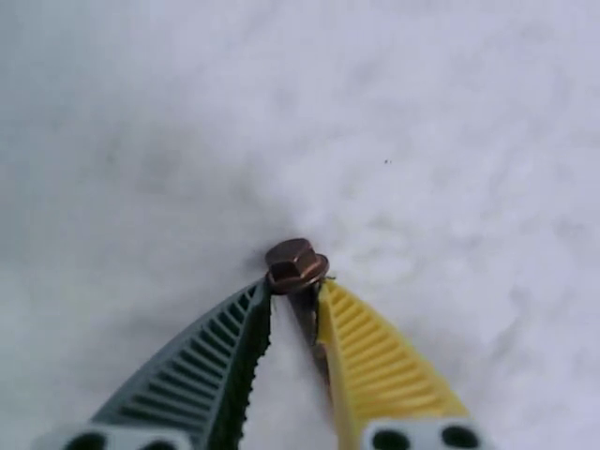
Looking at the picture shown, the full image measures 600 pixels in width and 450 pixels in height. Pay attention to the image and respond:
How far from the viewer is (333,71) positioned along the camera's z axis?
0.359 feet

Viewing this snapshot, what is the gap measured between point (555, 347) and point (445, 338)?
0.040 meters

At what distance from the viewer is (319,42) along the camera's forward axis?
0.351 ft

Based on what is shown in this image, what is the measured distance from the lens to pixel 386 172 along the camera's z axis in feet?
0.390

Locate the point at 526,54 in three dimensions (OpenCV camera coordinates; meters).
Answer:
(0.062, -0.044, 0.113)

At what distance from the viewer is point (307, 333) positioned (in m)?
0.130

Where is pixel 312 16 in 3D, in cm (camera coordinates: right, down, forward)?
(0.5, -5.0, 10.5)

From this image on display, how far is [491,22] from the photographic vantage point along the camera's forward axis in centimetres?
11.0

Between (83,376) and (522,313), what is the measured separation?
0.137 m

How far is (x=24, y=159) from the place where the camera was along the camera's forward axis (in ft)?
0.353

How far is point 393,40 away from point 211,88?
48mm

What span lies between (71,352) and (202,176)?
65 millimetres

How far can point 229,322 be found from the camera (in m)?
0.103

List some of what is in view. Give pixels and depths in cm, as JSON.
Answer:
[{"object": "bolt", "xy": [296, 264], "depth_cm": 11.4}]

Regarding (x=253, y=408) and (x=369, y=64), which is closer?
(x=369, y=64)

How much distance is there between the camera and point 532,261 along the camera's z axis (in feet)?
0.434

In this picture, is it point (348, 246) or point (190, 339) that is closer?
point (190, 339)
